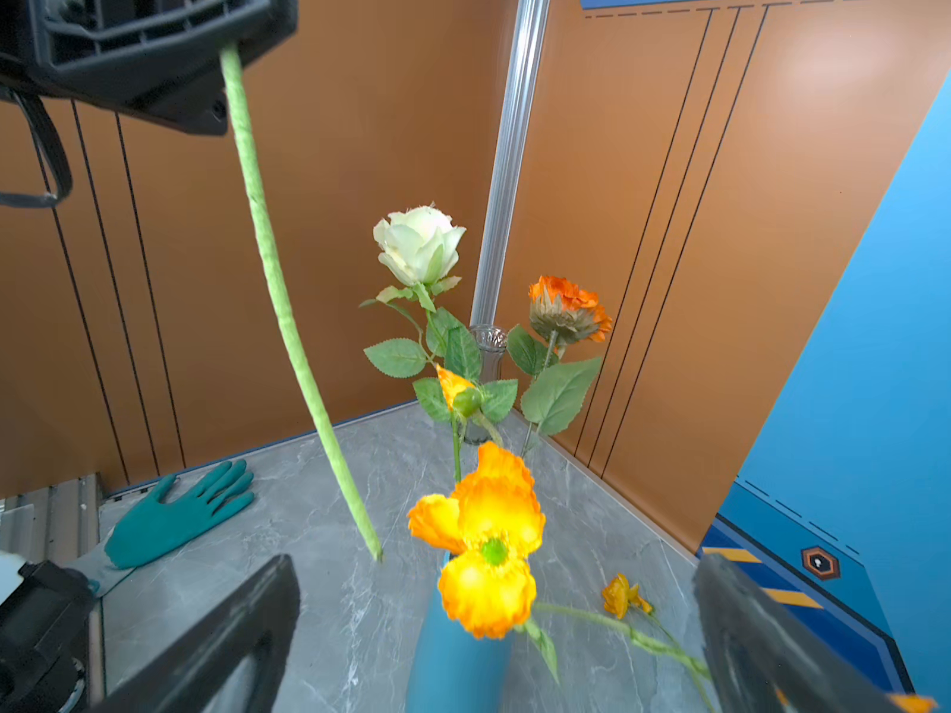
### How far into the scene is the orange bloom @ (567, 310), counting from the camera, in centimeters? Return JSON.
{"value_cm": 39.4}

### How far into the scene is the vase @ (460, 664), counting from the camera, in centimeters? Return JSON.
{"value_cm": 34.4}

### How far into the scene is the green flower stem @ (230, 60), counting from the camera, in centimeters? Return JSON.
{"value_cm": 13.9}

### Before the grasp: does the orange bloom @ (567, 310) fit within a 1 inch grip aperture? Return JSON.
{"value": false}

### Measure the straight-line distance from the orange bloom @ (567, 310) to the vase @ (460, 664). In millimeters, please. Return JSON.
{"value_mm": 310}

